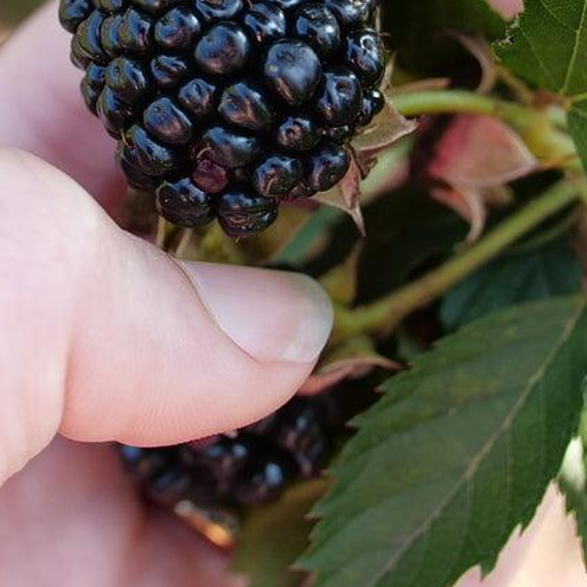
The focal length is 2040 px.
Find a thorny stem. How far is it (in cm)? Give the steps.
Location: (449, 270)
Edges: (330, 348), (577, 189)
Apparent size = sqrt((577 - 330)^2 + (348 - 189)^2) = 294 px
Real size: about 2.7 cm
Distance = focal length * real size / apparent size = 2040 * 2.7 / 294 = 18.7 cm
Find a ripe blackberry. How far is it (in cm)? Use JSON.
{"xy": [224, 57], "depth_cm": 15.7}
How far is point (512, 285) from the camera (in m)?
0.19
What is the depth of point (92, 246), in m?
0.15
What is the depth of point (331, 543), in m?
0.18
